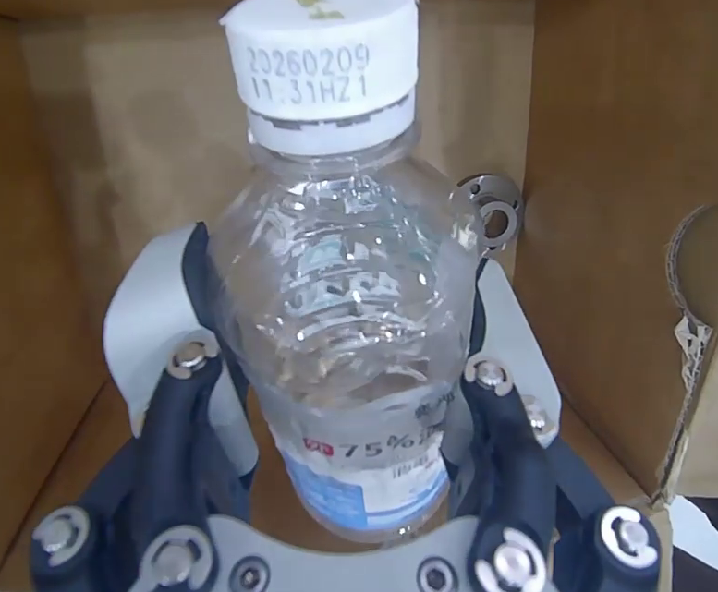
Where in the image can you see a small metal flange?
(490, 210)

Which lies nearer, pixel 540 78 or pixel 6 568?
pixel 6 568

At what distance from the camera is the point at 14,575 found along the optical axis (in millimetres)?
180

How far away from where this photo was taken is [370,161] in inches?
3.55

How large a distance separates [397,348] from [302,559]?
0.046 meters

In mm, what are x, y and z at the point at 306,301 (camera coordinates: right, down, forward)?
(-11, 1, 93)

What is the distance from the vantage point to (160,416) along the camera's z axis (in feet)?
0.273

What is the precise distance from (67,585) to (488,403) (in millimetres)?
79

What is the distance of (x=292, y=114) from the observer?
0.263 feet

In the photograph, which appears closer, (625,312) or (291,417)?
(291,417)

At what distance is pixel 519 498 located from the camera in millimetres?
73

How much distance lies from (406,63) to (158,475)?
86 mm

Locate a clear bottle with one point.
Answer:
(327, 292)

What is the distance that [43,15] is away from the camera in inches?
8.08

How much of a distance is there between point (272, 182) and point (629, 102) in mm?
182

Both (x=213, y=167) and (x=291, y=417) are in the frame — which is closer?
(x=291, y=417)

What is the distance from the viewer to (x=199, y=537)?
2.49 inches

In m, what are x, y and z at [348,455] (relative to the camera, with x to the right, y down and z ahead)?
(-0.003, 0.042, 0.118)

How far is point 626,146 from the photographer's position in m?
0.199
